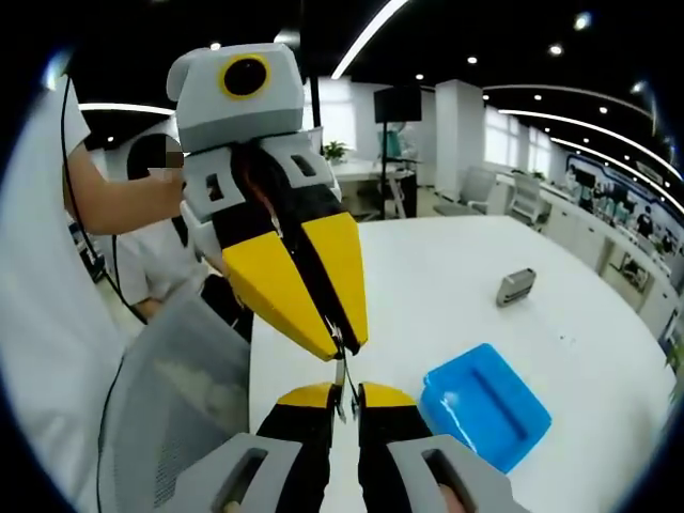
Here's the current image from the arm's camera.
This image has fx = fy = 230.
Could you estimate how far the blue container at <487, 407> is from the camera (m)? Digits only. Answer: 0.228
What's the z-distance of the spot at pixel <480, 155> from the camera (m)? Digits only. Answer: 3.240
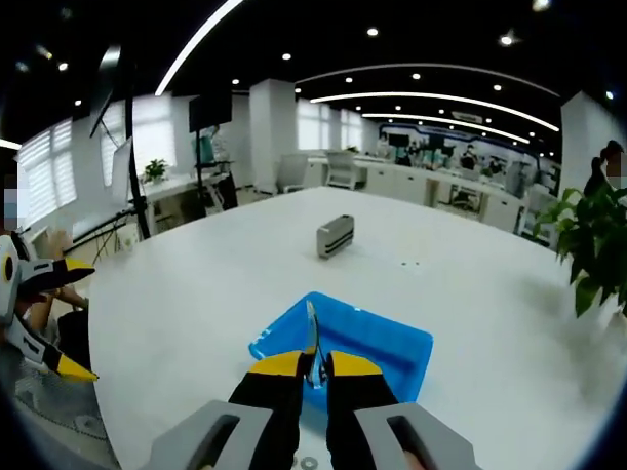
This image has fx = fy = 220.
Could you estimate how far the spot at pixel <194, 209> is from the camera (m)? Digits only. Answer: 2.258
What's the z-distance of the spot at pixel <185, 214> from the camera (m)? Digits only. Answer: 2.322
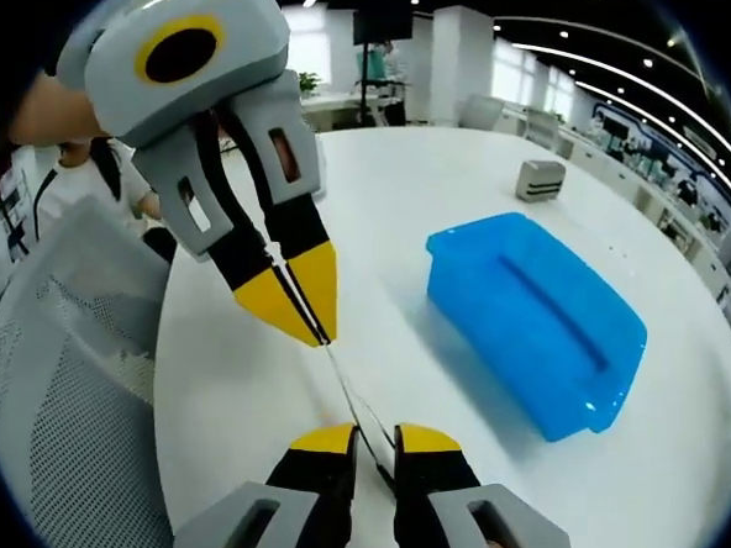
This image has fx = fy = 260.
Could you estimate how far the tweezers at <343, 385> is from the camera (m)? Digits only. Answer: 0.153
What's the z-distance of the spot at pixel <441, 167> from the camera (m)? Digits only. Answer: 0.438
